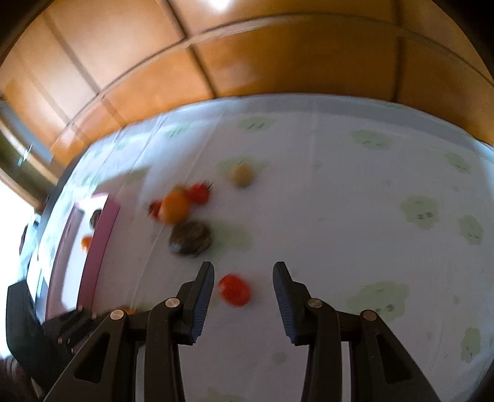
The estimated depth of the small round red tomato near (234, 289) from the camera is 15.5 centimetres.
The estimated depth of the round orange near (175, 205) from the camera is 20.4 centimetres.
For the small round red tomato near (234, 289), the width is 3.1 centimetres.
